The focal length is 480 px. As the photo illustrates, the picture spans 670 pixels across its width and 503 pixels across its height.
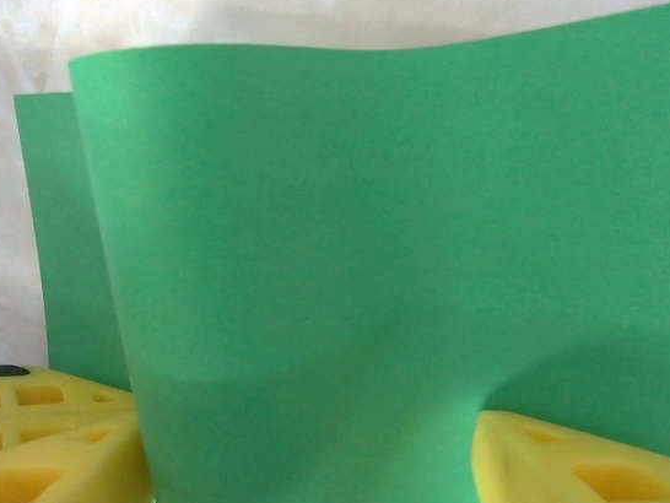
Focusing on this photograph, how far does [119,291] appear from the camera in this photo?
0.075 meters

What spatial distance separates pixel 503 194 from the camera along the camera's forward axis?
0.252 feet

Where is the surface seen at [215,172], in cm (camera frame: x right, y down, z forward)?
(-1.7, -1.1, 6.9)

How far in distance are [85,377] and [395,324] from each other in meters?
0.079

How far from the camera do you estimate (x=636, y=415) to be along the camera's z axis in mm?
78

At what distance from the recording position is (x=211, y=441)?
7.5 cm

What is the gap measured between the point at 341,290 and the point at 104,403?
0.053 meters

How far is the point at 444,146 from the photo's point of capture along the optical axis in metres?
0.077

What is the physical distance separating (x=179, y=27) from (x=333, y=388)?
7.5 centimetres

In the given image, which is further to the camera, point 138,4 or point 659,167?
point 138,4

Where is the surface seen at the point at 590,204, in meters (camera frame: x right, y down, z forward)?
(0.038, -0.007, 0.073)

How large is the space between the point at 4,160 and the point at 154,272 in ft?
0.269

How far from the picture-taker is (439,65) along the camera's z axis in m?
0.075

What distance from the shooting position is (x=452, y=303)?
82 millimetres

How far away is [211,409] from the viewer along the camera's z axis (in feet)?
0.243

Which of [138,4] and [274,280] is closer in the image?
[274,280]

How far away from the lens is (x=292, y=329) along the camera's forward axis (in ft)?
0.251

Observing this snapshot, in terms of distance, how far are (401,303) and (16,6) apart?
0.359 ft

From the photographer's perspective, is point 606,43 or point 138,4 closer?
point 606,43

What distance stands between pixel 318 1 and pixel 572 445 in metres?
0.084

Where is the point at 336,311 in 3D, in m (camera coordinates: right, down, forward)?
(0.000, 0.010, 0.080)
